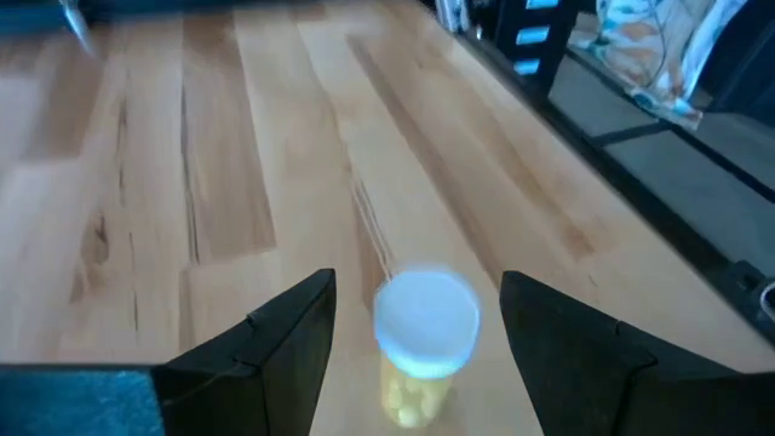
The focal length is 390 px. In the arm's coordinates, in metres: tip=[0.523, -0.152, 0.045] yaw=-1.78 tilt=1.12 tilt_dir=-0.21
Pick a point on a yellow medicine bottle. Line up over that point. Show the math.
Yellow medicine bottle: pixel (423, 333)
Spot straight below the gripper: (426, 289)
Gap right in the image: about -0.003 m
Gap up in the image: about -0.016 m
Image right, in the arm's axes = (cos(yaw), sin(yaw)) = (cos(-1.78), sin(-1.78)) = (-0.208, -0.978)
Image up, in the arm's axes = (-sin(yaw), cos(yaw)) = (0.978, -0.208)
Move = gap right * image right + gap up * image up = -0.003 * (-0.208, -0.978) + (-0.016) * (0.978, -0.208) = (-0.015, 0.006) m
Goal = tip + move = (0.523, -0.152) + (-0.015, 0.006) = (0.508, -0.146) m
Distance to move = sqrt((-0.015)^2 + 0.006^2) = 0.016 m
Lined up to begin with (within 0.02 m)? 0.016 < 0.02, so yes
